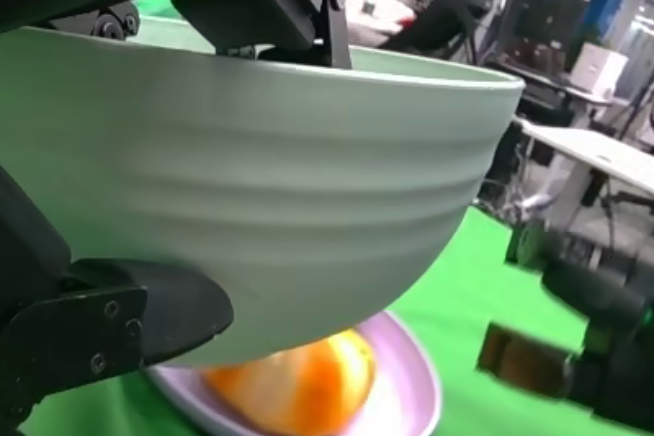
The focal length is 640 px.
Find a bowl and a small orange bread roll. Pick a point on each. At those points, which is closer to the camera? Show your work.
Bowl: at (311, 188), depth ≈ 10.3 cm
Small orange bread roll: at (303, 392), depth ≈ 33.8 cm
Depths: 10.3 < 33.8
Closer: bowl
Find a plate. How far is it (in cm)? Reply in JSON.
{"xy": [398, 417], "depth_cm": 38.0}
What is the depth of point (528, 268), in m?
0.33
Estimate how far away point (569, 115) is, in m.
3.22
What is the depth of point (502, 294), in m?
0.61
